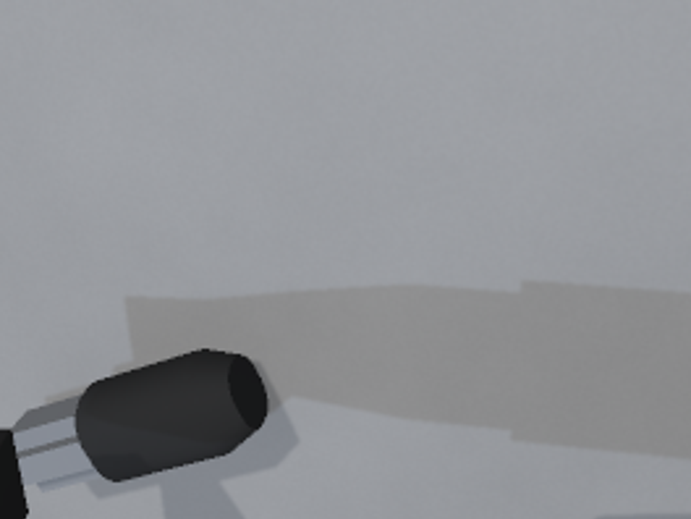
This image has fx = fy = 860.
Input: Is the plug at a distance of less than 1.8 centimetres from the tips of the gripper fingers?
Output: No.
Input: teleop check: sideways distance from claw to pixel x=273, y=103?
Output: Left: 1.2 centimetres.
Input: Could you estimate how far pixel x=273, y=103 is from the camera?
Output: Approximately 11.6 centimetres.
